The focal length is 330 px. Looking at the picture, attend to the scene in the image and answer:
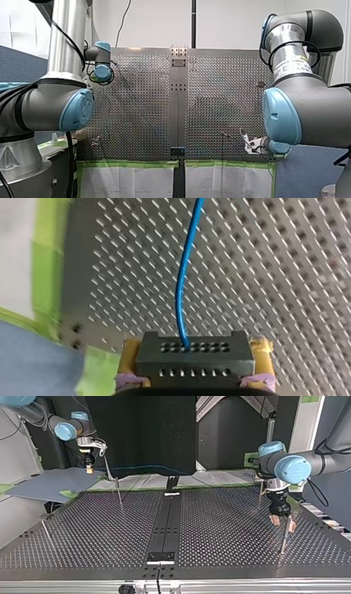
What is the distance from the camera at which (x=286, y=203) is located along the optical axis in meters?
0.307

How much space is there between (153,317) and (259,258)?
15.5 cm

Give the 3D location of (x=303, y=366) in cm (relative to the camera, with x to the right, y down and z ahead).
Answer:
(15.5, 8.4, 39.0)

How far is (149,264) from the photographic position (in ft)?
1.261

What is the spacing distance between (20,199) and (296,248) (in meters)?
0.313

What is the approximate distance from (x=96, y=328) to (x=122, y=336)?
0.038 metres

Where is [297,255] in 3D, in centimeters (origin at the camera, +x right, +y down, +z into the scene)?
(12.3, -4.3, 32.9)

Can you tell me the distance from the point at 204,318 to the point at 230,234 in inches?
4.35

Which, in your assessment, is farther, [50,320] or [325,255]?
[50,320]

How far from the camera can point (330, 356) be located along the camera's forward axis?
372 mm

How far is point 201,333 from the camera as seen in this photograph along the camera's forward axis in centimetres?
41.1

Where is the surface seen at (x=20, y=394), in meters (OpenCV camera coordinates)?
(-0.262, 0.165, 0.569)

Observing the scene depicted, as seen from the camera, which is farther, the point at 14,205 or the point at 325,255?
the point at 14,205

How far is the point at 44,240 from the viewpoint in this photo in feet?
1.353

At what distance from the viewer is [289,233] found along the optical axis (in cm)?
31.9

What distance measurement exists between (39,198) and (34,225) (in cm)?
3.6

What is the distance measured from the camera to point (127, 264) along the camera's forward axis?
393 mm

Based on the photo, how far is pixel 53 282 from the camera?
17.27 inches

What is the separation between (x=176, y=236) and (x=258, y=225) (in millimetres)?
89

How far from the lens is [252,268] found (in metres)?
0.352
